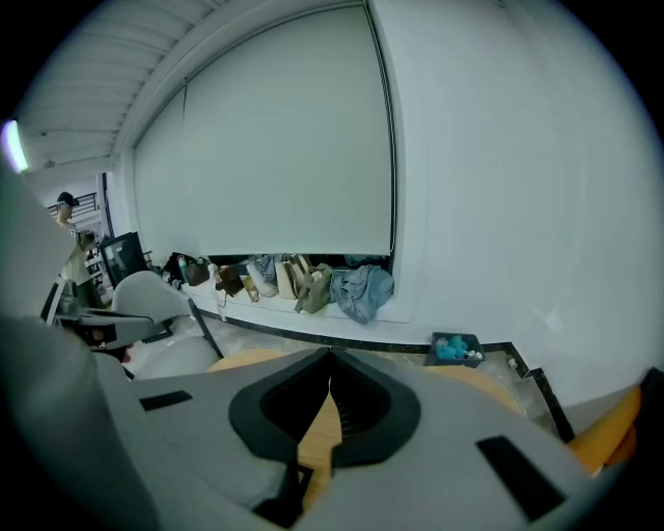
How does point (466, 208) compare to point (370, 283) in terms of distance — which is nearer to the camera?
point (466, 208)

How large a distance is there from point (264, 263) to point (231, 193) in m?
0.627

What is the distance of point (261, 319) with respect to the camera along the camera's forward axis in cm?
113.7

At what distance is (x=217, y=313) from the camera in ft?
4.248

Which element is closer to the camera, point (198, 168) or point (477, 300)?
point (477, 300)

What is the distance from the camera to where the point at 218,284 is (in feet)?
3.785

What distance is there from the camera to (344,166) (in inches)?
31.76

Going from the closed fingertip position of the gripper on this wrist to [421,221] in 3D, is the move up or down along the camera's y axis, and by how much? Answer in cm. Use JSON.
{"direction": "up", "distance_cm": 27.0}

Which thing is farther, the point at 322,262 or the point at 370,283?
the point at 322,262

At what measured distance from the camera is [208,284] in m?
1.263

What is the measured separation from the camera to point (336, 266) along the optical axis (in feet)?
4.251

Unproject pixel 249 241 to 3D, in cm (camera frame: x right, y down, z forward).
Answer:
(-64.2, -21.6, 112.2)

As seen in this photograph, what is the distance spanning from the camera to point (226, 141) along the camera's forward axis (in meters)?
0.852

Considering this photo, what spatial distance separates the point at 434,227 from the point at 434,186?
0.612 feet

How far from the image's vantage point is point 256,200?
0.987 m

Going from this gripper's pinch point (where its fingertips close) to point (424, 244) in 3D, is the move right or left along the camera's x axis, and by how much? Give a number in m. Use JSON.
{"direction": "right", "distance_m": 0.441}

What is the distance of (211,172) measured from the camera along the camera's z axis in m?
0.969

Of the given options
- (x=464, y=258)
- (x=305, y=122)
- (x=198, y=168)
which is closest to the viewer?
(x=464, y=258)

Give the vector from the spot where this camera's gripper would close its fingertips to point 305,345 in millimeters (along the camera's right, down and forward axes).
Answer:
(-197, 519, 991)

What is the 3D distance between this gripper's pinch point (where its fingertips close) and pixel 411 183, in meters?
0.739

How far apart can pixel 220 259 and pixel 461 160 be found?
187.0 cm

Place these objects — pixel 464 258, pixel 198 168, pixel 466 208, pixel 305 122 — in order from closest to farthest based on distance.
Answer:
pixel 466 208 → pixel 464 258 → pixel 305 122 → pixel 198 168

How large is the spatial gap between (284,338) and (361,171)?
1289 millimetres

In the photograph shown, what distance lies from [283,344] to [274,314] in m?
0.256

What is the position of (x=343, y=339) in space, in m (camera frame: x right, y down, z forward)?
(0.075, 0.484, 1.027)

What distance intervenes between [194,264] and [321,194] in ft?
4.651

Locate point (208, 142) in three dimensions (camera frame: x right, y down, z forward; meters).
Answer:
(-1.021, -1.036, 0.873)
